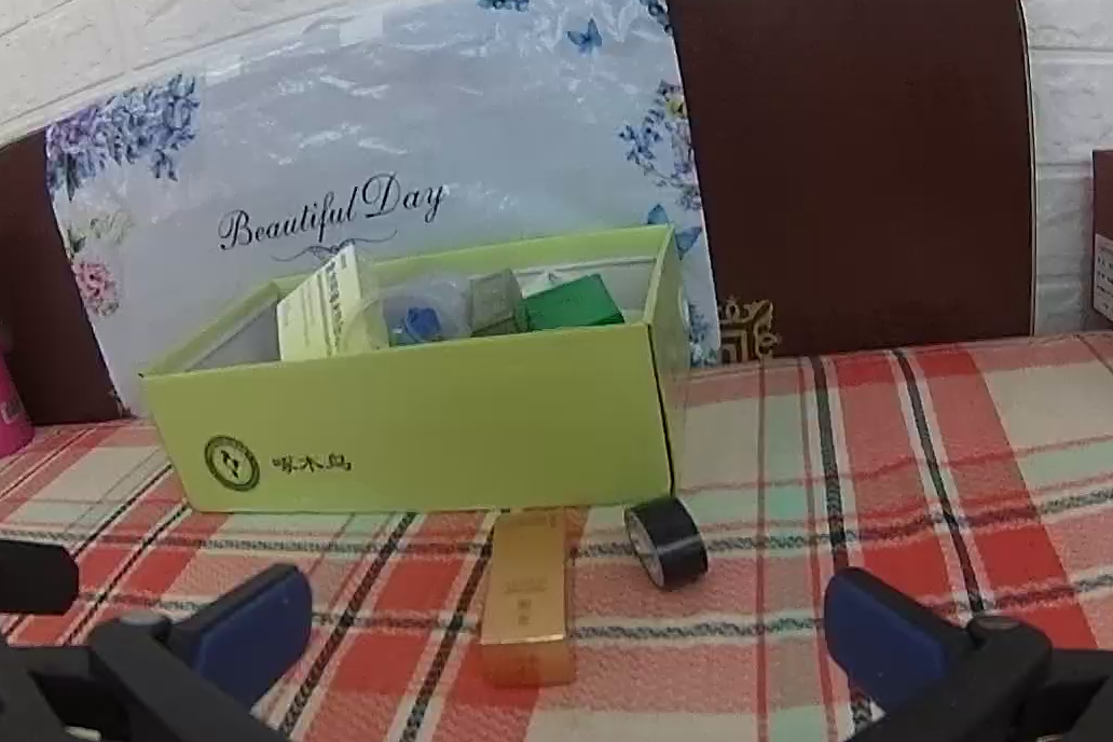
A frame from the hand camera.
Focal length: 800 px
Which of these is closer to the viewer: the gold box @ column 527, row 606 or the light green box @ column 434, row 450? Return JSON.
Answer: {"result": "gold box"}
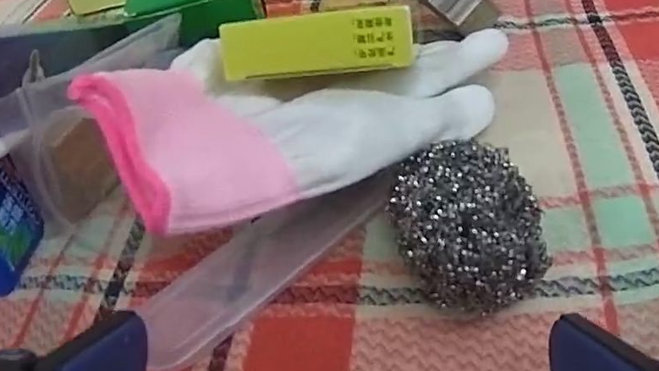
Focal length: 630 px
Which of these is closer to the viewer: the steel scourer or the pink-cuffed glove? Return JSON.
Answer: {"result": "steel scourer"}
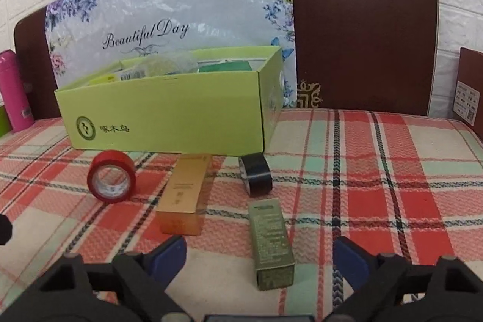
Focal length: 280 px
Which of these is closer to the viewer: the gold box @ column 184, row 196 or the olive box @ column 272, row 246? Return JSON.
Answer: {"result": "olive box"}
